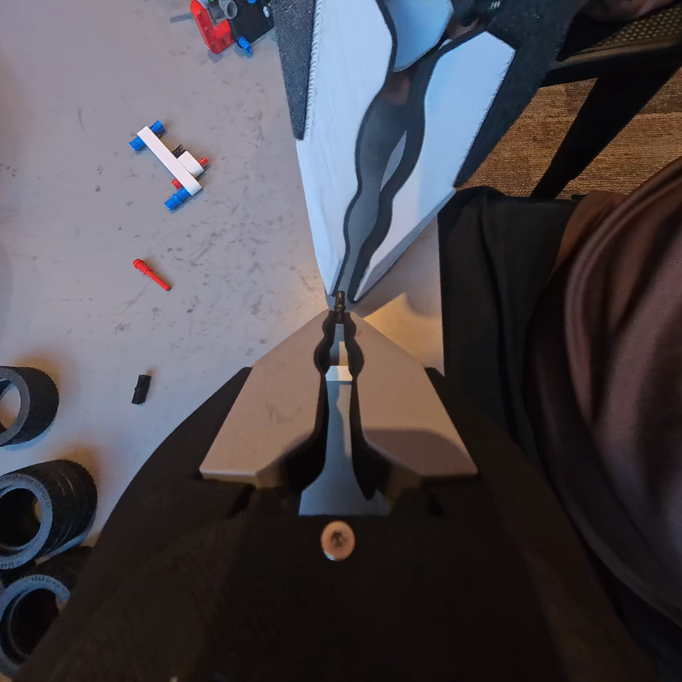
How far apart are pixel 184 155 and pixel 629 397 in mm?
291

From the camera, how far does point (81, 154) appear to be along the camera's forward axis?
0.608 feet

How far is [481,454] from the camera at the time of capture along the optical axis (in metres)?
0.068

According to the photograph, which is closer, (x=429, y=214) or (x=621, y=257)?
(x=429, y=214)

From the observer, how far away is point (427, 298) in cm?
16.1

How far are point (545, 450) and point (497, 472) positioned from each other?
0.198m

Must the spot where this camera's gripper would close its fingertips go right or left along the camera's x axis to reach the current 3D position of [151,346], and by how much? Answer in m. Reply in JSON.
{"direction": "left", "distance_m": 0.109}

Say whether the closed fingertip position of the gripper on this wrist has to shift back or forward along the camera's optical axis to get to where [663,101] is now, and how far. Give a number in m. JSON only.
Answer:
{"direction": "forward", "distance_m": 0.751}

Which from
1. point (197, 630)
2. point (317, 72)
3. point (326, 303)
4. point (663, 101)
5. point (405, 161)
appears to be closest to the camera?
point (197, 630)

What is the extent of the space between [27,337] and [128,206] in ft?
0.320

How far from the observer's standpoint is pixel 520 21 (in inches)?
3.44

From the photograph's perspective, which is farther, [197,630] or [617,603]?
[617,603]

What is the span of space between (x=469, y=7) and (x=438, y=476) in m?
0.136

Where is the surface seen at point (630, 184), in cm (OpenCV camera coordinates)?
(88.3, -47.9, 87.3)

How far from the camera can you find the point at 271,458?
67 mm

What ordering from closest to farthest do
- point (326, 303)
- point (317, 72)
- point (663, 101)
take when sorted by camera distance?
point (317, 72), point (326, 303), point (663, 101)

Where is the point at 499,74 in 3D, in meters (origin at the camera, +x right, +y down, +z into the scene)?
(0.052, -0.087, 0.094)

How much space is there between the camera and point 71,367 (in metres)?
0.165

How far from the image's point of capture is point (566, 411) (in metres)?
0.194

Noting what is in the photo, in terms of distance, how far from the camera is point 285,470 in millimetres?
67

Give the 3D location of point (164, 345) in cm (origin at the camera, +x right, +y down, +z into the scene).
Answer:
(-10.2, 0.3, 16.5)

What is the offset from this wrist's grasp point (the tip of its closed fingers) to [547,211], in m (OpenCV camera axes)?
(0.189, -0.103, 0.109)

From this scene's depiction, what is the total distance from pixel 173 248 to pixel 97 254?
4.8 centimetres

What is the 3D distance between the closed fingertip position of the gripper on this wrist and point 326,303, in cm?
1.6

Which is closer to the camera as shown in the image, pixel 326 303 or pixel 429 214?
pixel 429 214

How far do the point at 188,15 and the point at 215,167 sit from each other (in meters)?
0.118

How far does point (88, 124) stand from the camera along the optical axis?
18.8cm
